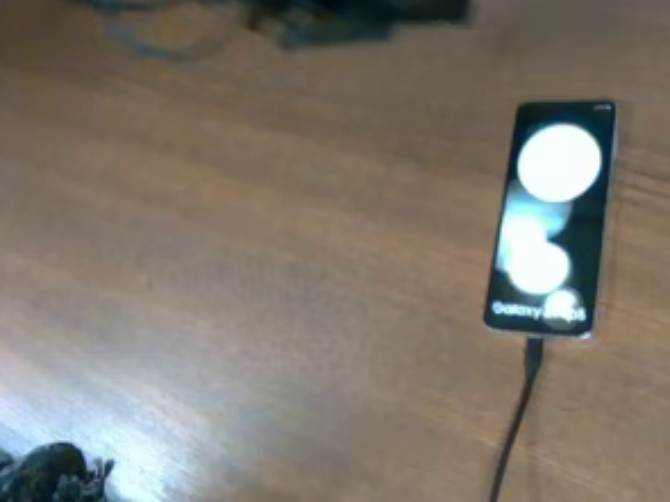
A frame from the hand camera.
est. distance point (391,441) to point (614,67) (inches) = 12
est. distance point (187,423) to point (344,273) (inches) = 6
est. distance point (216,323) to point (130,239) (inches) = 5
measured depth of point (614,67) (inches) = 19
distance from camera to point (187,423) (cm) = 55
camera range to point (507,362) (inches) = 18
